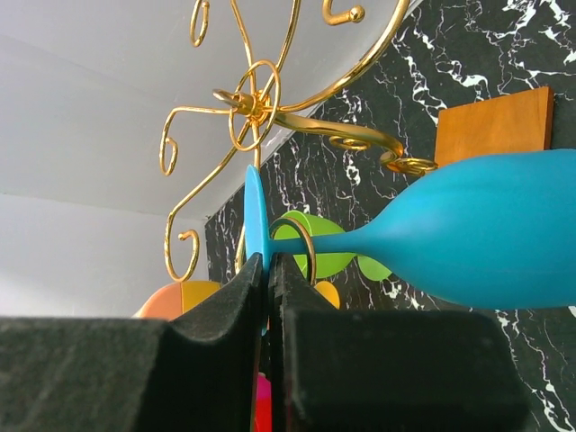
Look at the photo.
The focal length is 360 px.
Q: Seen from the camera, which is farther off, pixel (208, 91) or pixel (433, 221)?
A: Of pixel (208, 91) and pixel (433, 221), the more remote from the camera is pixel (208, 91).
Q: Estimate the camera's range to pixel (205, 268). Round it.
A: From where the picture was taken, pixel (205, 268) is about 101 cm away.
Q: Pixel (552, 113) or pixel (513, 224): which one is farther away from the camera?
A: Comparing how far pixel (552, 113) and pixel (513, 224) are from the camera, the farther is pixel (552, 113).
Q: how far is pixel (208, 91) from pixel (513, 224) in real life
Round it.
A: The actual distance between pixel (513, 224) and pixel (208, 91) is close to 63 cm.
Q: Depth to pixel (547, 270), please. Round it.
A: Looking through the camera, pixel (547, 270) is about 15 cm away.
